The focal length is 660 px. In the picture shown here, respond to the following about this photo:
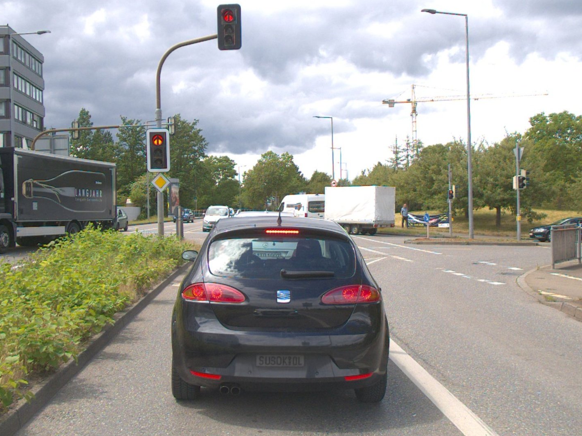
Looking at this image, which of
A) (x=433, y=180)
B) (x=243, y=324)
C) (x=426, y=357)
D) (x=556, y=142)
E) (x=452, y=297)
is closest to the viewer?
(x=243, y=324)

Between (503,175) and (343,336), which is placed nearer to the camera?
(343,336)

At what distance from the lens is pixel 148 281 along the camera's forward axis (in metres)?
10.8

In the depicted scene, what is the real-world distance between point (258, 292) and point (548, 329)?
5.57 m

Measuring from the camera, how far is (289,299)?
4769 millimetres

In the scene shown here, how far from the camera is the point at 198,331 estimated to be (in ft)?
15.7

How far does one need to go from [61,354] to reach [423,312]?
6385 millimetres

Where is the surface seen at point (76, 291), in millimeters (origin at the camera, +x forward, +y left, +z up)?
(7772, 2556, -840)

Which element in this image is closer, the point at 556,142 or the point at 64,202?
the point at 64,202

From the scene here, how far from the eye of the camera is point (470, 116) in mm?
31710

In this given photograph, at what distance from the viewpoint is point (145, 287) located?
11.1 m

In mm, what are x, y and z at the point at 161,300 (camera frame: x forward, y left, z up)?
(11031, 2171, -1323)

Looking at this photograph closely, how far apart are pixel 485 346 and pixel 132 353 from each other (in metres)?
4.00

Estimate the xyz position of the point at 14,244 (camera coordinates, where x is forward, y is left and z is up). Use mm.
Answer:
(22353, 9552, -884)

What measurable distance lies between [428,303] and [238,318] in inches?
281

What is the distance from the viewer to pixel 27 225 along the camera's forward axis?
23.2 metres

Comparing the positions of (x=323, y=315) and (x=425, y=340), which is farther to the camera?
(x=425, y=340)

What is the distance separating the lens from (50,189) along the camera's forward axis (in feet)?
80.1

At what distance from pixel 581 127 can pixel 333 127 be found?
23101 mm

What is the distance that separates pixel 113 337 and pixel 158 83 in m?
12.0

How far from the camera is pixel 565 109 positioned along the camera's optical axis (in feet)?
216

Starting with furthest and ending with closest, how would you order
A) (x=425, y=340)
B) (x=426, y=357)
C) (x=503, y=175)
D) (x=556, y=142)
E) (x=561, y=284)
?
(x=556, y=142), (x=503, y=175), (x=561, y=284), (x=425, y=340), (x=426, y=357)

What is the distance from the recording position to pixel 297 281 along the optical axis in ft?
15.7
